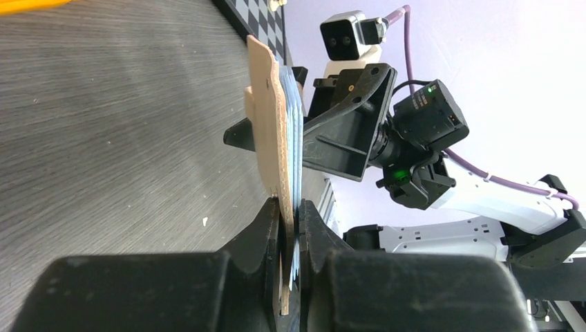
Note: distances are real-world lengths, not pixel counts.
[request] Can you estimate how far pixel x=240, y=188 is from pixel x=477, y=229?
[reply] roughly 15.3 in
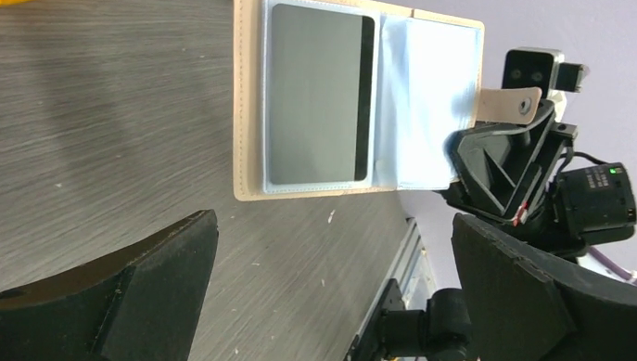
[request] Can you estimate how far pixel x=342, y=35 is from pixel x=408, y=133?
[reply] roughly 2.6 in
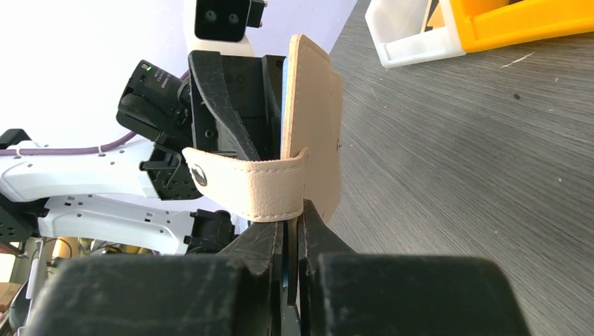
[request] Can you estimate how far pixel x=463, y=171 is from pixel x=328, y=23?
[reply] roughly 20.6 in
